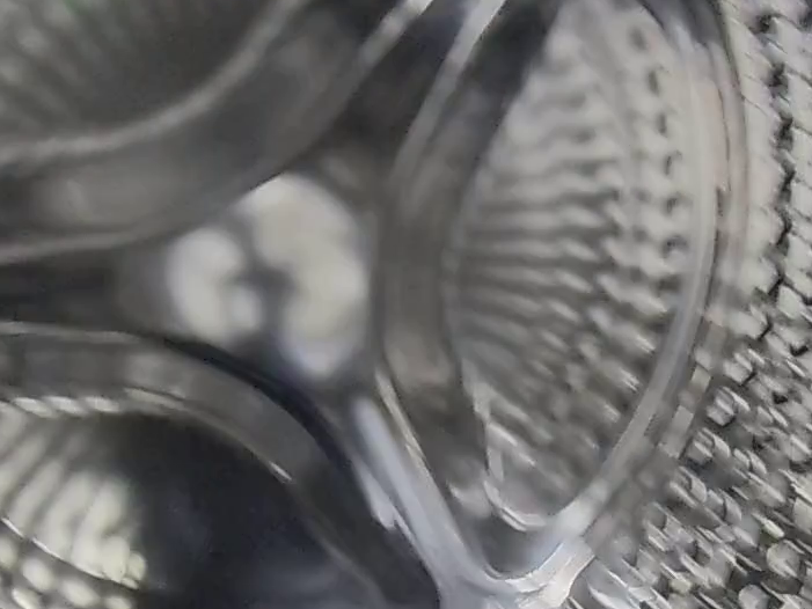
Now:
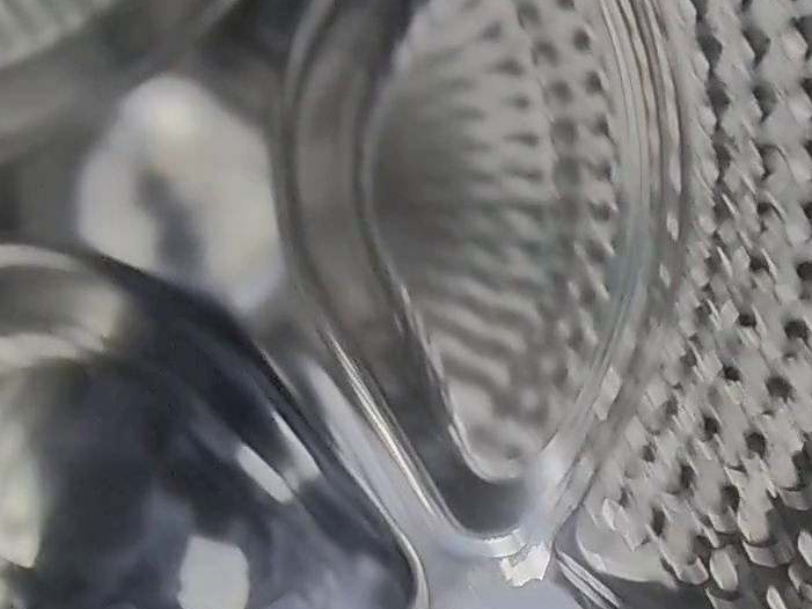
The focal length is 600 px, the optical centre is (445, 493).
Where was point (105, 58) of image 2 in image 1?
[215, 152]
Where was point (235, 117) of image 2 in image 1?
[330, 208]
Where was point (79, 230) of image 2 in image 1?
[173, 316]
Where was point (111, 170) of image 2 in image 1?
[209, 261]
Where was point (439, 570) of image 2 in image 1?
[462, 599]
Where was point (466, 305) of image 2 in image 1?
[515, 361]
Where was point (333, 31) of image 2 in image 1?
[428, 128]
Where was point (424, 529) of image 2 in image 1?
[453, 564]
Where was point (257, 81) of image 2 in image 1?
[353, 175]
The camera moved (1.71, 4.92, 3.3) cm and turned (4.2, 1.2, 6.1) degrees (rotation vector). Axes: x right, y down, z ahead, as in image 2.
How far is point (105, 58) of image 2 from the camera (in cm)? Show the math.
Match in image 1: (215, 152)
Lens distortion: too large to triangulate
Depth ≈ 16.4 cm
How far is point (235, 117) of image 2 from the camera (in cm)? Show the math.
Match in image 1: (330, 208)
Lens distortion: too large to triangulate
Depth ≈ 19.3 cm
